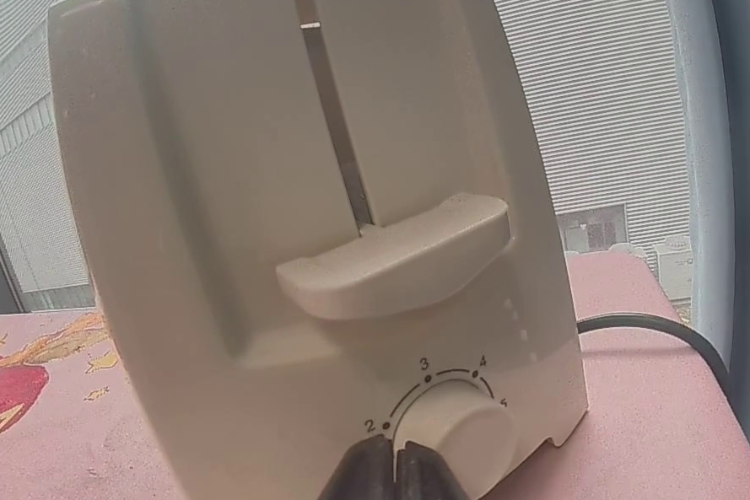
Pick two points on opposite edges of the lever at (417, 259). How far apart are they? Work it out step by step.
Physical size ≈ 4.7 cm
Endpoints: (292, 302), (511, 227)
Size in the image = √((511 - 292)² + (302 - 227)²) = 231 px
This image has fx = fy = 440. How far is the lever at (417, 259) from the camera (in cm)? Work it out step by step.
Distance = focal length × physical size / size in the image = 440 × 4.7 / 231 = 9.0 cm
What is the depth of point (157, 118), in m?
0.074
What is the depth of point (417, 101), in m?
0.104
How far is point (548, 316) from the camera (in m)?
0.125
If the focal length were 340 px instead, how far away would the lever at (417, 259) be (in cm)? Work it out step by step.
Distance = focal length × physical size / size in the image = 340 × 4.7 / 231 = 6.9 cm
